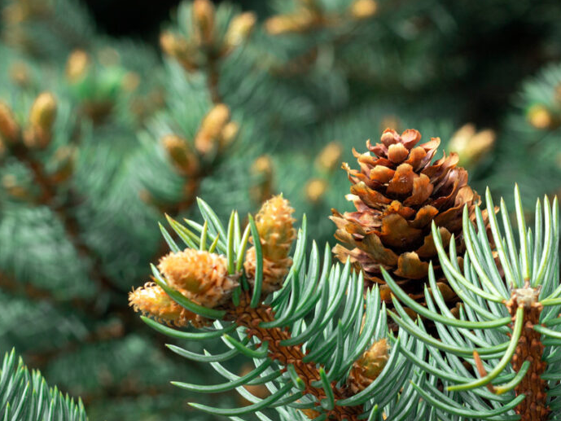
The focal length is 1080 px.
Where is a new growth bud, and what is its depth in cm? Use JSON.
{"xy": [272, 243], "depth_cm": 21.6}
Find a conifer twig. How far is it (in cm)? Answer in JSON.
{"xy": [532, 381], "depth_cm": 22.9}
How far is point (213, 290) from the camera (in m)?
0.208
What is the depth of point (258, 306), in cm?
21.6
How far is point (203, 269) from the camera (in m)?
0.207
